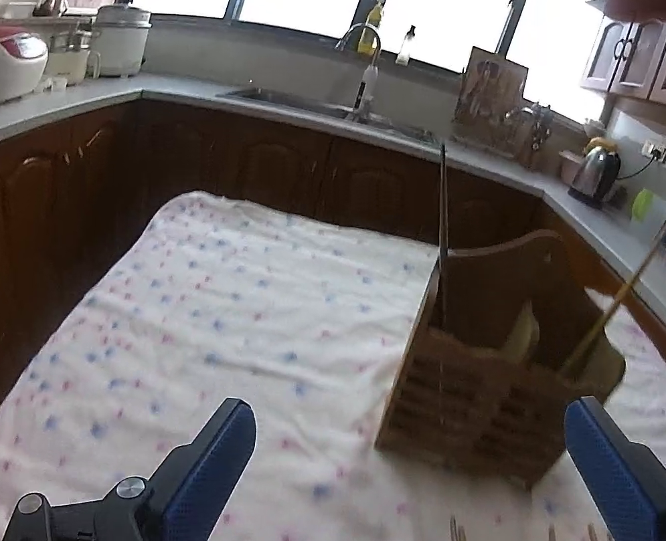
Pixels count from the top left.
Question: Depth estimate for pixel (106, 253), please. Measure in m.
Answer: 1.299 metres.

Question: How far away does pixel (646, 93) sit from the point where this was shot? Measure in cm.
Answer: 104.4 centimetres.

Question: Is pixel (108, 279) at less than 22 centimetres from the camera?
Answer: No.

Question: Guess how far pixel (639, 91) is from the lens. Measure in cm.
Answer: 108.0 centimetres.

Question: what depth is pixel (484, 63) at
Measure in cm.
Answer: 141.1 centimetres.

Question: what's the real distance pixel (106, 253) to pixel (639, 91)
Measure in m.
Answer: 1.989 metres.

